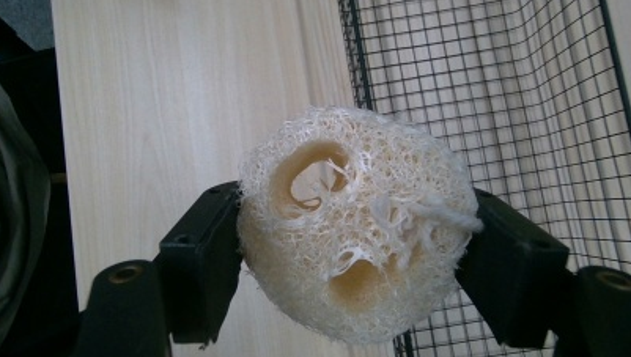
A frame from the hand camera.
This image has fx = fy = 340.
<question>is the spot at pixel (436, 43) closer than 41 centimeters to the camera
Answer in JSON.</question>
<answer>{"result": true}</answer>
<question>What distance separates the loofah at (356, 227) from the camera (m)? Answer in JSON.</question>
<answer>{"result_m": 0.080}</answer>
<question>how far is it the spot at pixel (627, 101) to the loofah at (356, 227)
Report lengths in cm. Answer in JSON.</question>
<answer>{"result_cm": 21.2}</answer>
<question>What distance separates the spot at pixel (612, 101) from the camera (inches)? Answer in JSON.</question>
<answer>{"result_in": 10.6}</answer>
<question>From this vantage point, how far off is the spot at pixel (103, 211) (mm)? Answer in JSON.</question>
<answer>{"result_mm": 276}</answer>
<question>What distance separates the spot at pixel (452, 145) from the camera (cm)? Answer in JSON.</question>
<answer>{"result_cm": 27.2}</answer>
